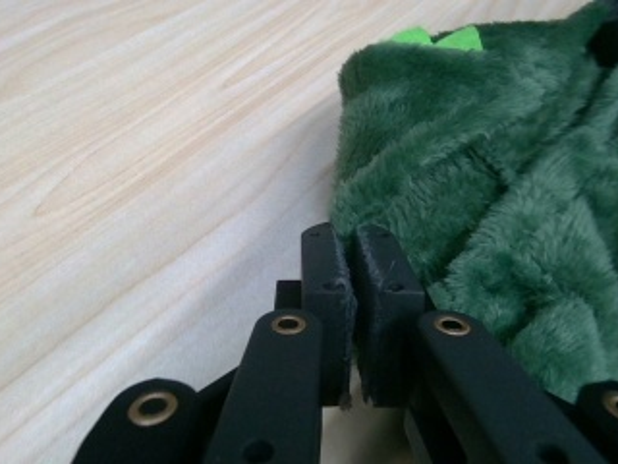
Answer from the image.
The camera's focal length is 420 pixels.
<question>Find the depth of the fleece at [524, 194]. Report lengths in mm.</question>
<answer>106</answer>
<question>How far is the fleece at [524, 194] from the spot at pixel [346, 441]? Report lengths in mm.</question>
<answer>90</answer>
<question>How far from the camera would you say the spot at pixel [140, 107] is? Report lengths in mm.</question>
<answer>195</answer>
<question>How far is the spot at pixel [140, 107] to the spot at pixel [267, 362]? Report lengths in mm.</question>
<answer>170</answer>
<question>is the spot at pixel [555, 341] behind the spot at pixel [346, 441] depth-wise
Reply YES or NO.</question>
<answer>NO</answer>
